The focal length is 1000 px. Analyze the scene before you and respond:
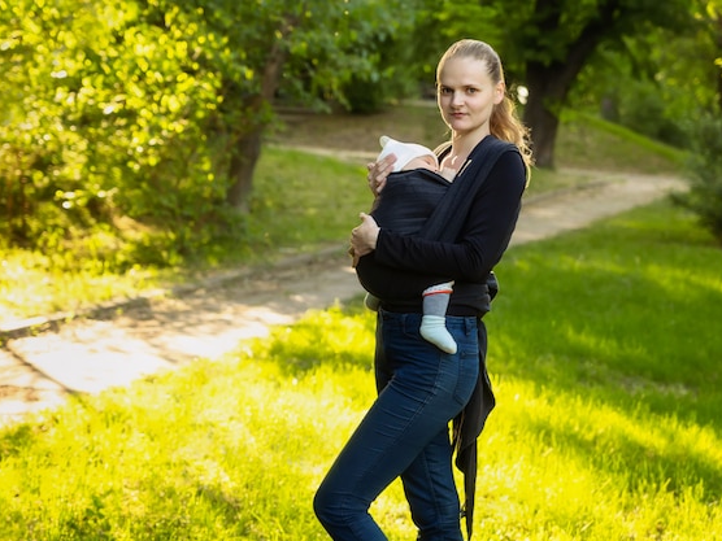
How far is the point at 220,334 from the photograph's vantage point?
8.00 metres

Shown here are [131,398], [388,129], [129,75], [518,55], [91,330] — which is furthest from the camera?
[388,129]

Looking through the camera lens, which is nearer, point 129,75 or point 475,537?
point 475,537

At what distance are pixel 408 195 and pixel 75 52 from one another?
282 inches

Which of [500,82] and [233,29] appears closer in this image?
[500,82]

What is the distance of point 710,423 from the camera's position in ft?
19.2

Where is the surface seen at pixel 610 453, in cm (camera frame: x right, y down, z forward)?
(133, 97, 527)

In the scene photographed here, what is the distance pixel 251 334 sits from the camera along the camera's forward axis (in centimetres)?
807

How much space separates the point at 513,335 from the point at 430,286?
5.24 meters

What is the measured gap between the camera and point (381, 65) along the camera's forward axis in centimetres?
2956

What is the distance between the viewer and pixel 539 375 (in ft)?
22.4

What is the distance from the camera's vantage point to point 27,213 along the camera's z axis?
1096 centimetres

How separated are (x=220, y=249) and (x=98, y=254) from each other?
1.35 meters

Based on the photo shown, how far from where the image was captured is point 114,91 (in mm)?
9876

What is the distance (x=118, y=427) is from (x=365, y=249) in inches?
112

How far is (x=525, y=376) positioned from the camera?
677cm

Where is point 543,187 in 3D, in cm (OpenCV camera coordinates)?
(419, -191, 2281)

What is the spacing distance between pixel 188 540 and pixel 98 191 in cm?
645

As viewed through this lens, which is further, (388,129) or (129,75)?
(388,129)

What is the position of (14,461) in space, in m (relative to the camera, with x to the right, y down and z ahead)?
(-1.64, 0.91, 4.75)

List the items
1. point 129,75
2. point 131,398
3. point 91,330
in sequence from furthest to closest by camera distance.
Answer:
point 129,75, point 91,330, point 131,398

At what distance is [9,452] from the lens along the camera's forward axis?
4.92 meters

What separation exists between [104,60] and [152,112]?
0.81 meters
